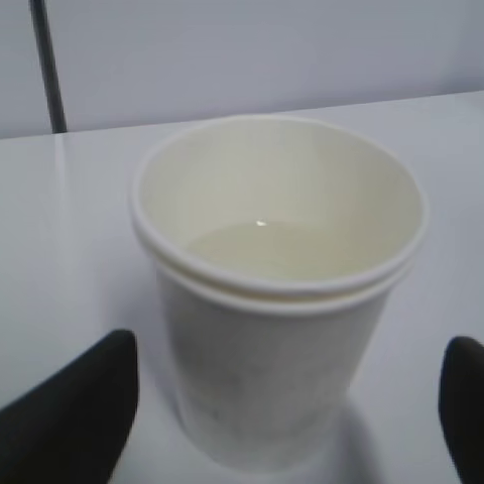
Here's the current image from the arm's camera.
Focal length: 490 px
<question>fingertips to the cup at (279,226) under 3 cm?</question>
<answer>no</answer>
